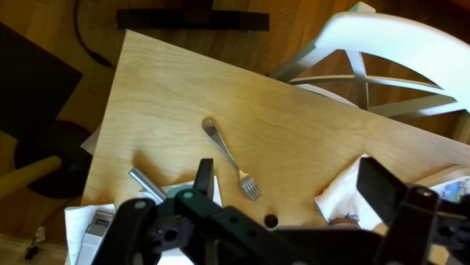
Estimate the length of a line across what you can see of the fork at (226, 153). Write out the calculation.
Actual size ≈ 20.3 cm
Opposite edges: (203, 120), (257, 198)
Size in pixels = √((257 − 203)² + (198 − 120)²) = 95 px
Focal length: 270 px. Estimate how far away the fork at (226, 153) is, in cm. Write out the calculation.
Distance = focal length × actual size / size in pixels = 270 × 20.3 / 95 = 57.7 cm
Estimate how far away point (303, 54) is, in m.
0.58
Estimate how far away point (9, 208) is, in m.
1.14
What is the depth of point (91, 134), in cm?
117.4
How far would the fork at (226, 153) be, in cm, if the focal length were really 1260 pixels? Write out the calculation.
Distance = focal length × actual size / size in pixels = 1260 × 20.3 / 95 = 269.2 cm
